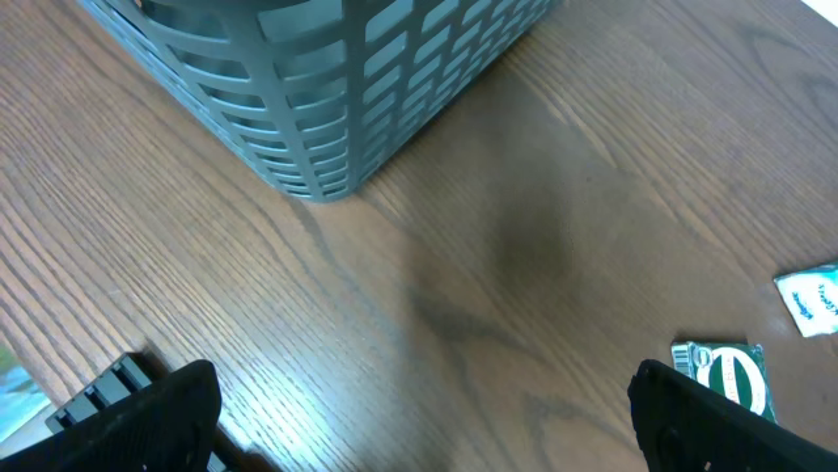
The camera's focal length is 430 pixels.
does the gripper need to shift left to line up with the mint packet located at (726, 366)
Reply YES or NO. NO
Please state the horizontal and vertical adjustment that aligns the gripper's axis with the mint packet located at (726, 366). 237 mm right, then 163 mm down
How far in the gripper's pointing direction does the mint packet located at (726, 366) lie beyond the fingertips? 180 mm
